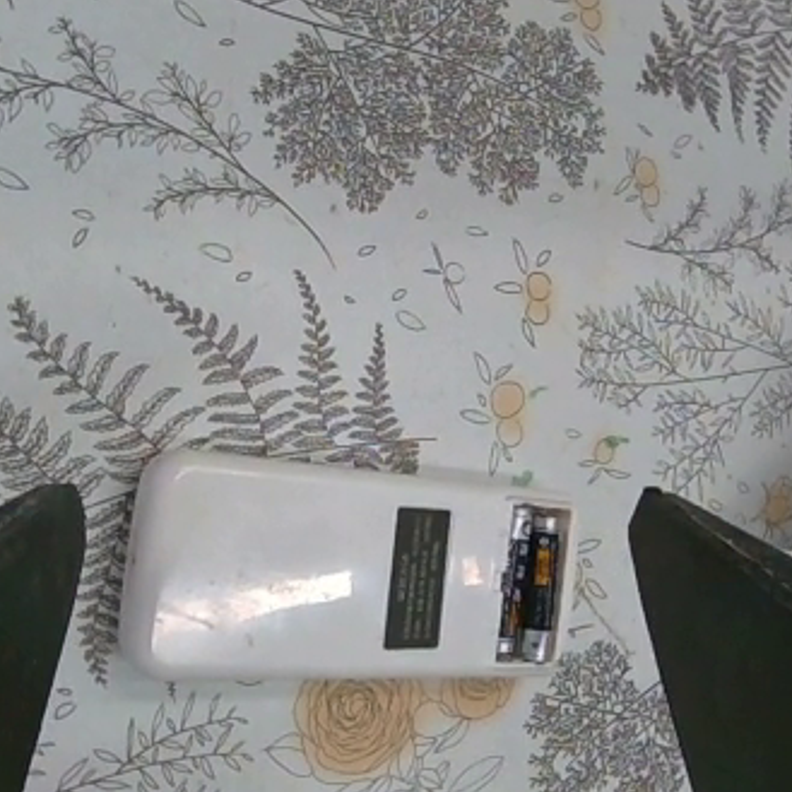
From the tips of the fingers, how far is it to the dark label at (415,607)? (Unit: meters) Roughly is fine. The dark label at (415,607) is 0.11 m away.
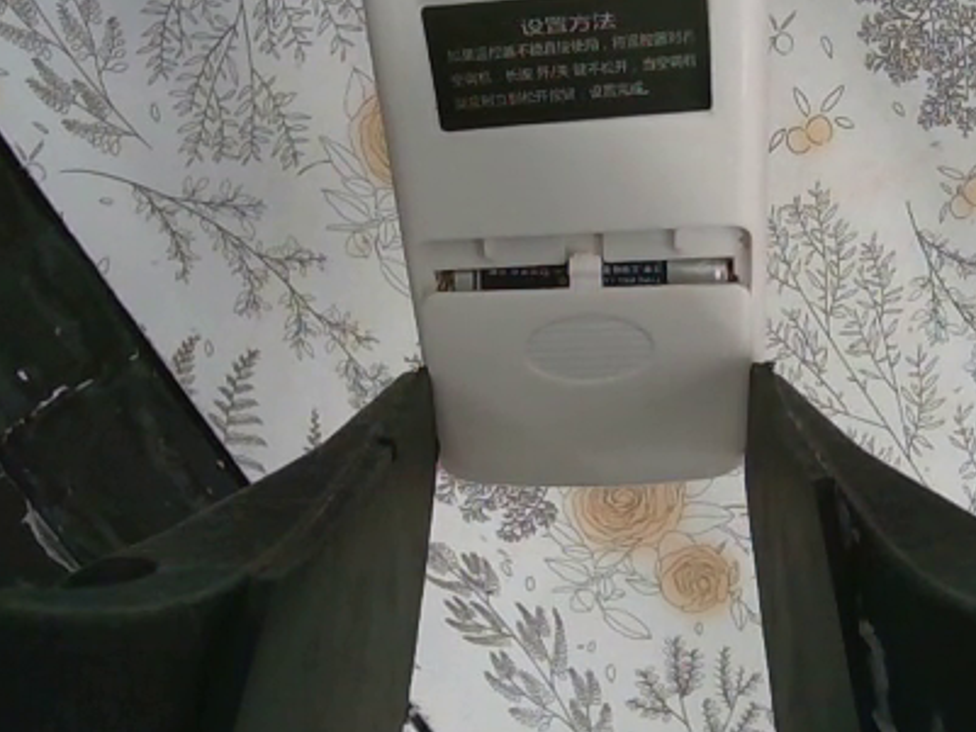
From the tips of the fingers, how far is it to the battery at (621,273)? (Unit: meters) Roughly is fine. The battery at (621,273) is 0.02 m away.
